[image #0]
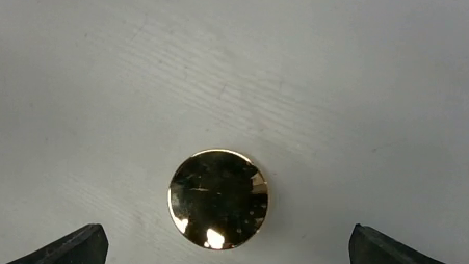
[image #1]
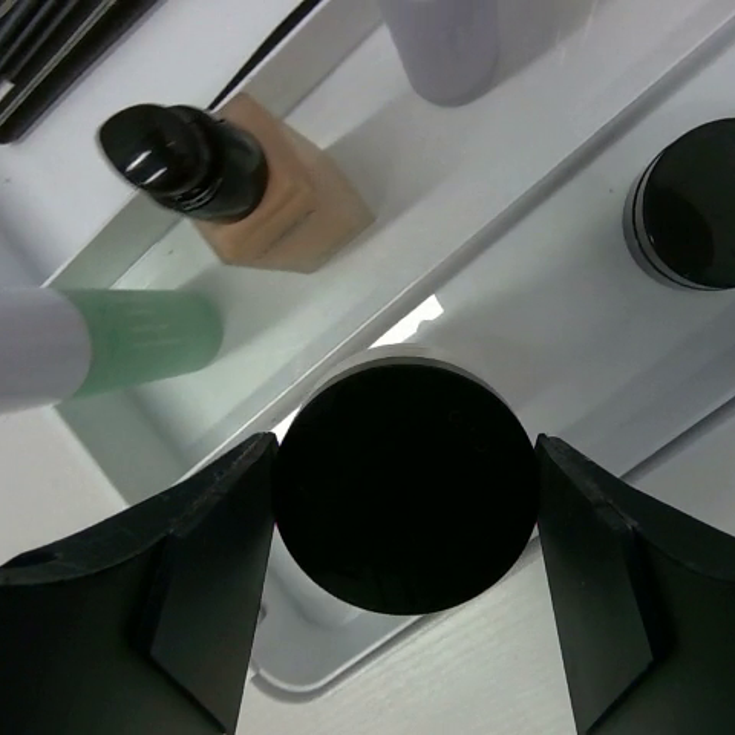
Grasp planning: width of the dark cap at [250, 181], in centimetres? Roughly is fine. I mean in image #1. 2 centimetres
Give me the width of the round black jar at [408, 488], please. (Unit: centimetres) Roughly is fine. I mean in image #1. 6 centimetres
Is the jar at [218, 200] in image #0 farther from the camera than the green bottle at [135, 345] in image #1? yes
